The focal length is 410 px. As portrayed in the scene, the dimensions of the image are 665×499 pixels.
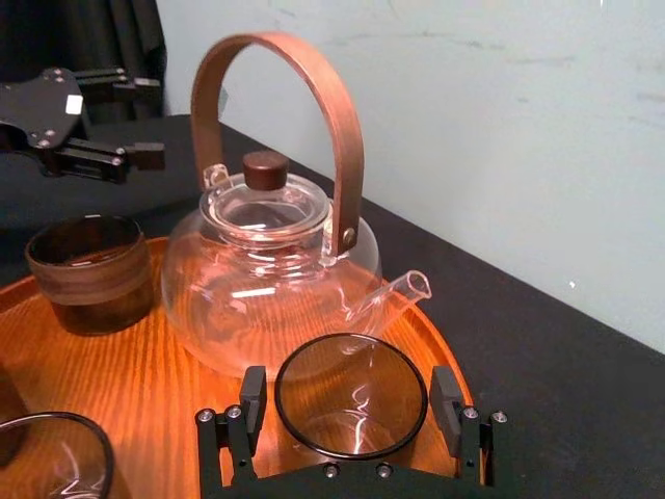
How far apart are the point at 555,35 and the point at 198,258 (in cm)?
29.1

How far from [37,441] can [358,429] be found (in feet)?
0.440

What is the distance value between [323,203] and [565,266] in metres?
0.215

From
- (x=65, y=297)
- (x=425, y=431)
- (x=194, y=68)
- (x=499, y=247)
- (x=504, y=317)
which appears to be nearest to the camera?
(x=425, y=431)

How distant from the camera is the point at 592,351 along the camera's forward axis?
0.937ft

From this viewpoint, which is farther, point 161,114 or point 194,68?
point 161,114

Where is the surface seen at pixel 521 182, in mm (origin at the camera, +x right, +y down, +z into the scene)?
(156, -62, 342)

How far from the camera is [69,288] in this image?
25.1 cm

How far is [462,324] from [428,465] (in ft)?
0.399

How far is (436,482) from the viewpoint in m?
0.123

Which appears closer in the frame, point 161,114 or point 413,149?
point 413,149

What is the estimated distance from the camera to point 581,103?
29.0cm

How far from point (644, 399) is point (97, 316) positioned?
35.4 centimetres

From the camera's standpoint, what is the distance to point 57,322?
28.6 centimetres

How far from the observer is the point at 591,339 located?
0.297 meters

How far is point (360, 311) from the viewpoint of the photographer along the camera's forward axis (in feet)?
0.746

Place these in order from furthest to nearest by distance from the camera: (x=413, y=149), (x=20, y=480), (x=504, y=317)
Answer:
1. (x=413, y=149)
2. (x=504, y=317)
3. (x=20, y=480)

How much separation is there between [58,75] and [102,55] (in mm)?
636

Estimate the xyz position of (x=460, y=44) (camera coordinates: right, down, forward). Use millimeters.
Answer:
(108, -181, 347)

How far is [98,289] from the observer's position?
258 mm

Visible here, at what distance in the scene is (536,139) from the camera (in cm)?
32.2

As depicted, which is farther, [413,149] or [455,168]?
[413,149]

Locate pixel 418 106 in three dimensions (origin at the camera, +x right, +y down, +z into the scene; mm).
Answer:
(82, -147, 401)
